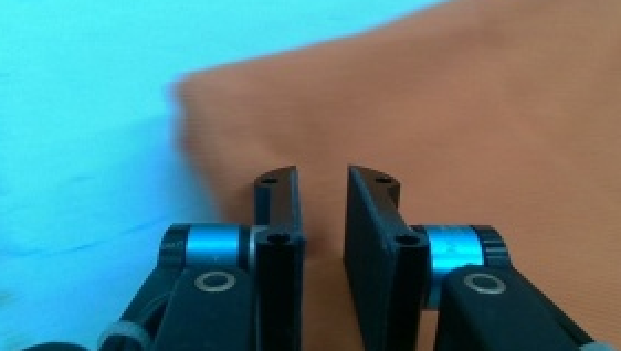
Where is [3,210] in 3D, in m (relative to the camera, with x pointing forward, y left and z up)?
(0.108, 0.073, -0.008)

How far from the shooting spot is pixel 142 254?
107 millimetres

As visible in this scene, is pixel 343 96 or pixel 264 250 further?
pixel 343 96

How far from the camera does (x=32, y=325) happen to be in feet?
0.32

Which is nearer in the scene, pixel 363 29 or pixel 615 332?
pixel 615 332

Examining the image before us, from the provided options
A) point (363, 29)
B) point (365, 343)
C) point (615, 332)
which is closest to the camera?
point (365, 343)

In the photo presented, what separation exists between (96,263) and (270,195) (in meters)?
0.05

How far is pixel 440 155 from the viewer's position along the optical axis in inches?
4.80

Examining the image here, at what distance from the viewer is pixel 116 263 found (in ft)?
0.35

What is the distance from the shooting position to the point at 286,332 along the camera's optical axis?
8.1 centimetres

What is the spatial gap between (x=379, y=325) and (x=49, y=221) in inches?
3.12

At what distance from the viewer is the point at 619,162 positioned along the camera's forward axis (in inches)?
5.50

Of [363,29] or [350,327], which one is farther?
[363,29]

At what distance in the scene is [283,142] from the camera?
0.384ft

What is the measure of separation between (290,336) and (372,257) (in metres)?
0.02

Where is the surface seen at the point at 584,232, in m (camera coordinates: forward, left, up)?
(0.126, -0.070, -0.015)

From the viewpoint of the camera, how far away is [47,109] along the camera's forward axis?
0.12 meters

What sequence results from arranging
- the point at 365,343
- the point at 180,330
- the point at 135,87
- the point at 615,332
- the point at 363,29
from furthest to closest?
the point at 363,29 → the point at 135,87 → the point at 615,332 → the point at 365,343 → the point at 180,330

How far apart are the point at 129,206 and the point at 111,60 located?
0.05 meters

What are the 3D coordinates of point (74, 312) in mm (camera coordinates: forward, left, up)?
(99, 51, -30)

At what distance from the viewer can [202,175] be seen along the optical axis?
115 millimetres

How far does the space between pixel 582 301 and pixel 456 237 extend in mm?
50

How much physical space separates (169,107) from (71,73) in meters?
0.03
